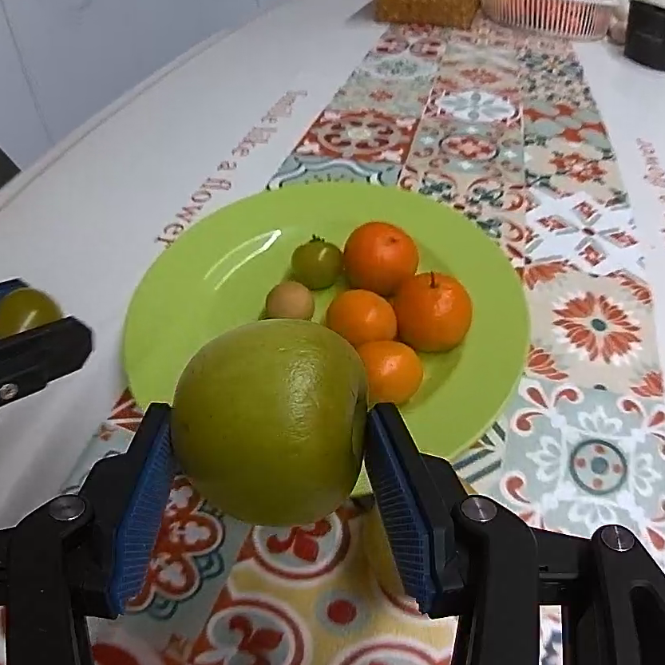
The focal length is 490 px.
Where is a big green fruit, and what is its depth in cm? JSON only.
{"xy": [271, 424], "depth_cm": 8.7}
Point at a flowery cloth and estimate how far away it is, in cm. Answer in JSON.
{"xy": [596, 456], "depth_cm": 18.8}
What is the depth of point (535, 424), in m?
0.21
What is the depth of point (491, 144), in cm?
39.3
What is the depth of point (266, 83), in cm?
55.6
